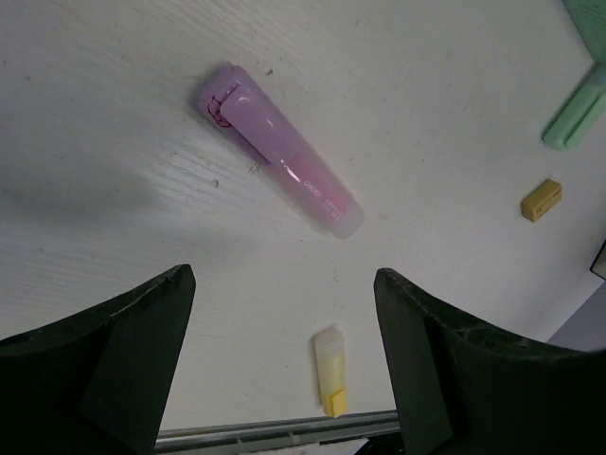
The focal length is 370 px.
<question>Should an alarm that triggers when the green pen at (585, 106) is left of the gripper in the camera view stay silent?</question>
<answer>yes</answer>
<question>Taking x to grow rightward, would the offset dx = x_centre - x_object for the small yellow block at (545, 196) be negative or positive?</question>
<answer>negative</answer>
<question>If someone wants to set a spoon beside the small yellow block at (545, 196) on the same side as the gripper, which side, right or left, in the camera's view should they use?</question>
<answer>left</answer>
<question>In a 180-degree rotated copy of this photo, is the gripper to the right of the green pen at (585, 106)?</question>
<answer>yes</answer>
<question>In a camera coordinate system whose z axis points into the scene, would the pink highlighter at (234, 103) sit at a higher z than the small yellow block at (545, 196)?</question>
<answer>no</answer>
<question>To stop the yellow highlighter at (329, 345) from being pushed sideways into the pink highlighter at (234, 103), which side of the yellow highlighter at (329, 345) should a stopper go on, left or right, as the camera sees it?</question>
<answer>left</answer>
